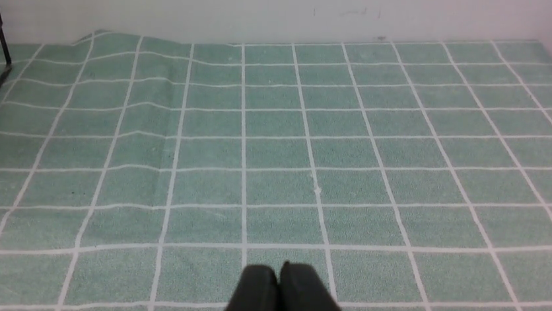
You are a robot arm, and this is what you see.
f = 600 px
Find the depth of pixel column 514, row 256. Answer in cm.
36.5 cm
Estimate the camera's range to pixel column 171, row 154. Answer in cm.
44.1 cm
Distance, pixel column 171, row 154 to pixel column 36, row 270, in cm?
13.4 cm
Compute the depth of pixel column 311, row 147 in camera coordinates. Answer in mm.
452 mm
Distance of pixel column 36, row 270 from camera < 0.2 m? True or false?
false
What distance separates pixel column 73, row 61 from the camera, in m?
0.555 m
